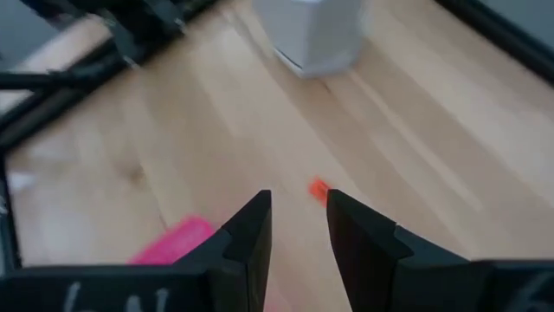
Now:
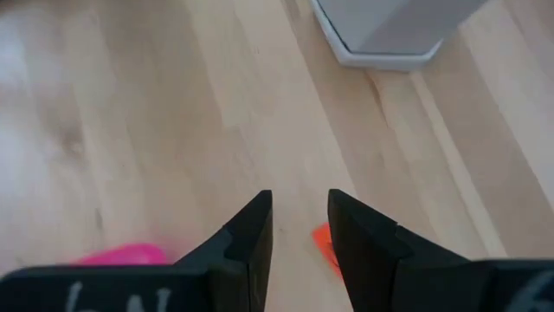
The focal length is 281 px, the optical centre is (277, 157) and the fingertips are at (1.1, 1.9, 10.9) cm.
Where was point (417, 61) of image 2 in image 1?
[346, 62]
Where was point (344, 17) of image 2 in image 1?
[288, 47]
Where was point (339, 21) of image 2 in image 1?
[288, 51]
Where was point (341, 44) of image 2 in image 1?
[295, 66]
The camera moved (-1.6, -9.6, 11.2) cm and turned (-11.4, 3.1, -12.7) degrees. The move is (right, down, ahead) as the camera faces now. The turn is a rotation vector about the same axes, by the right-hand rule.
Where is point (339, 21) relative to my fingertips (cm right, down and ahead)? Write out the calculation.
Match in image 1: (288, 51)
Lens distortion: small
With the camera's turn undone = (288, 51) rotated by (11.4, -3.1, 12.7) degrees = (305, -14)
Shift in y = -14 - 21 = -35 px
Pixels from centre = -14 - 157 = -171 px
Depth = (focal length * move down - pixels from centre * move ahead) / shift = (281 * (-9.6) - (-171) * 11.2) / (-35) = (-2697.6 - (-1915.2)) / (-35) = -782.4 / (-35) = 22.4 cm
Right of the camera = (x - centre x) * depth / focal length = (339 - 277) * 22.4 / 281 = 4.9 cm
Down from the camera = (y - centre y) * depth / focal length = (21 - 157) * 22.4 / 281 = -10.8 cm
Offset = (right, down, depth) - fingertips = (4.9, -10.8, 22.4) - (1.1, 1.9, 10.9) = (3.8, -12.7, 11.5) cm
If I closed now, would that point be between the fingertips? no
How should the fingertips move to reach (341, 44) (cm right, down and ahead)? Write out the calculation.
Match in image 1: (295, 66)
Lens distortion: small
With the camera's turn undone = (295, 66) rotated by (11.4, -3.1, 12.7) degrees = (309, 5)
Shift in y = 5 - 44 = -39 px
Pixels from centre = 5 - 157 = -152 px
Depth = (focal length * move down - pixels from centre * move ahead) / shift = (281 * (-9.6) - (-152) * 11.2) / (-39) = (-2697.6 - (-1702.4)) / (-39) = -995.2 / (-39) = 25.5 cm
Right of the camera = (x - centre x) * depth / focal length = (341 - 277) * 25.5 / 281 = 5.8 cm
Down from the camera = (y - centre y) * depth / focal length = (44 - 157) * 25.5 / 281 = -10.3 cm
Offset = (right, down, depth) - fingertips = (5.8, -10.3, 25.5) - (1.1, 1.9, 10.9) = (4.7, -12.2, 14.6) cm
If I closed now, would that point be between the fingertips? no
